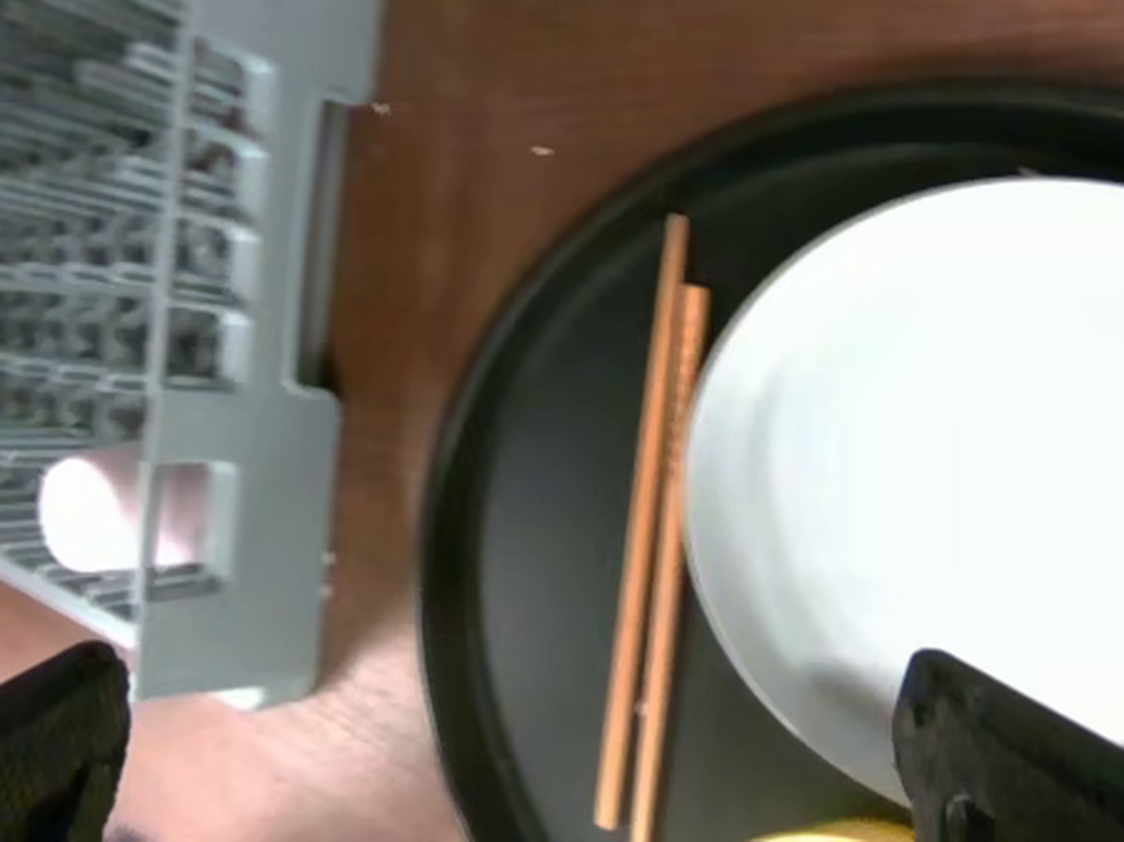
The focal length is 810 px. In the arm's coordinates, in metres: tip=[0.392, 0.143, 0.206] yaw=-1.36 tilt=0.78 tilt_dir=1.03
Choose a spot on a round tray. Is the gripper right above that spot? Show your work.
Round tray: at (840, 153)
Spot straight below the gripper: (888, 538)
Error right in the picture ≈ -0.011 m
Error up in the picture ≈ 0.131 m
Picture right, in the arm's axes = (cos(yaw), sin(yaw)) = (cos(-1.36), sin(-1.36)) = (0.209, -0.978)
Picture up, in the arm's axes = (-sin(yaw), cos(yaw)) = (0.978, 0.209)
Move = error right × picture right + error up × picture up = -0.011 × (0.209, -0.978) + 0.131 × (0.978, 0.209) = (0.126, 0.038) m
Target = tip + move = (0.392, 0.143) + (0.126, 0.038) = (0.518, 0.181) m
Distance to move = √(0.126² + 0.038²) = 0.132 m
Lined up (within 0.02 m)? 0.132 ≥ 0.02, so no
